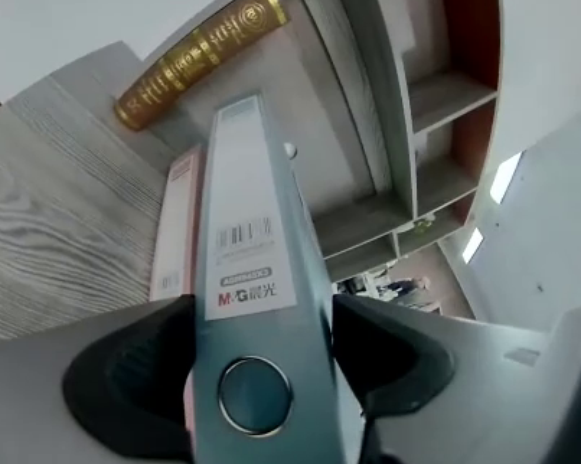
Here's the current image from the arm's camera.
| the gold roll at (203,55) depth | 16cm. |
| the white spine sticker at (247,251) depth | 10cm. |
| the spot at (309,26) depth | 26cm. |
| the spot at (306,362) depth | 8cm. |
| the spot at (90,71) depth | 15cm. |
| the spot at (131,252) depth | 17cm. |
